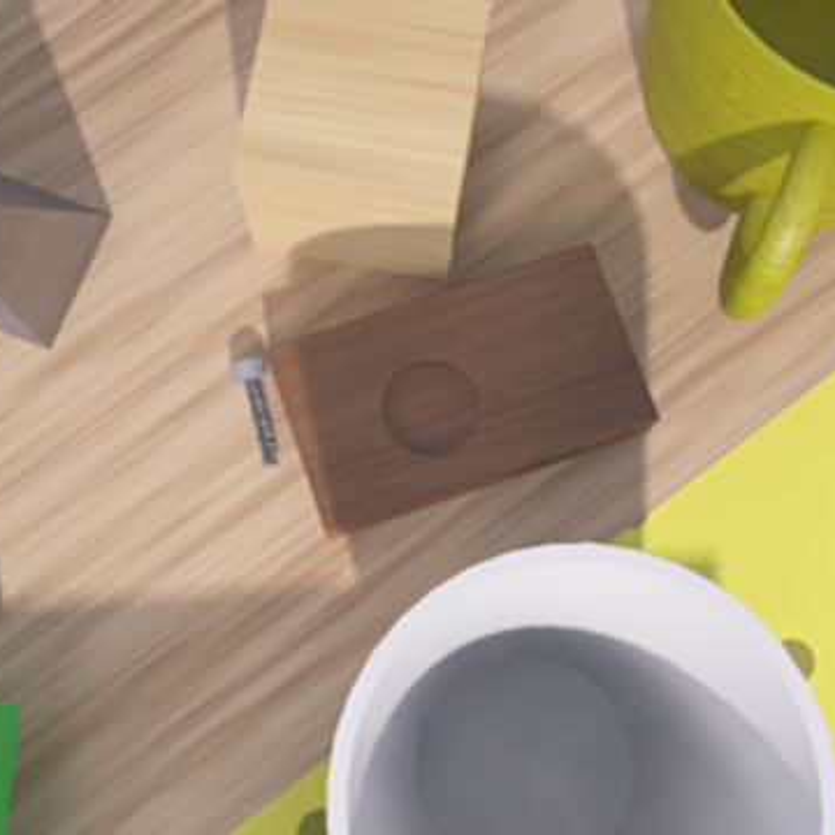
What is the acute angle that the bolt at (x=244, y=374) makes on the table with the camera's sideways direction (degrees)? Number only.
75
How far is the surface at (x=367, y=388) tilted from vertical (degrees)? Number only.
90
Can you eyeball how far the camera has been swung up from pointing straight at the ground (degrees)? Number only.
12
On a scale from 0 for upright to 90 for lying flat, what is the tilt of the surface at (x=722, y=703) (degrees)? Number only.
7
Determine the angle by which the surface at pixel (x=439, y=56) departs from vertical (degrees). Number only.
90
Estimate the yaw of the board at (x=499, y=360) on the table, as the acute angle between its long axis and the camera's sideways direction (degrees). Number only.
19
